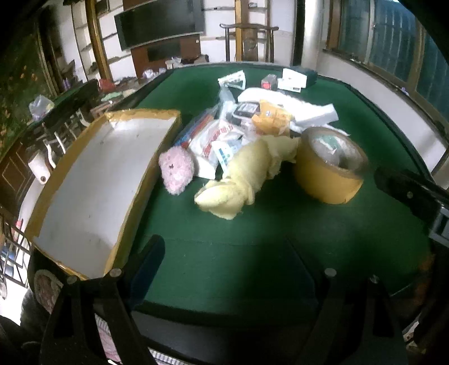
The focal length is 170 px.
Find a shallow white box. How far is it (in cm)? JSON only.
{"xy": [98, 179], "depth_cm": 20.9}
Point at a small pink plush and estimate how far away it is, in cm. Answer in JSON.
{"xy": [176, 171], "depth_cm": 18.0}
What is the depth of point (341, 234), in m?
0.157
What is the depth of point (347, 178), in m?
0.144
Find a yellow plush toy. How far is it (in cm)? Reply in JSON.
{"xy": [246, 173], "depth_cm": 17.5}
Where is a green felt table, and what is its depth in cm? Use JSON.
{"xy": [224, 267], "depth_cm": 14.7}
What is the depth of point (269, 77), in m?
0.409
